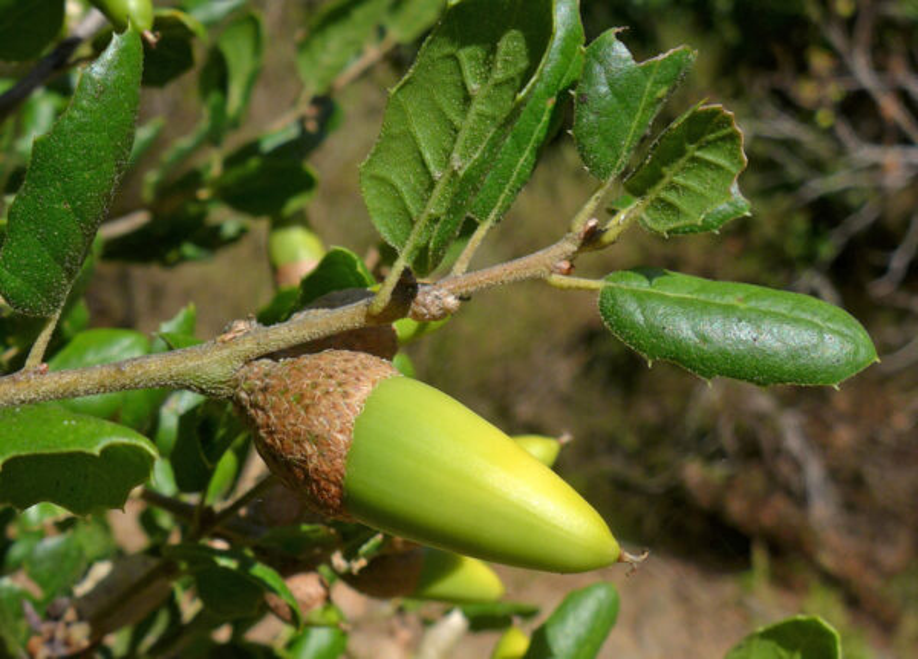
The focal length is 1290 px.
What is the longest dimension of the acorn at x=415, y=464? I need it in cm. Roughly 3.4 cm.
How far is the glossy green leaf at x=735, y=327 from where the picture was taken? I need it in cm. Close to 11.1 cm.
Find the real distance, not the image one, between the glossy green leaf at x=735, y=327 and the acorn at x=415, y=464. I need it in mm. About 31 mm.
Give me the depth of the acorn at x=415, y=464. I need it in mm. 102 mm from the camera.
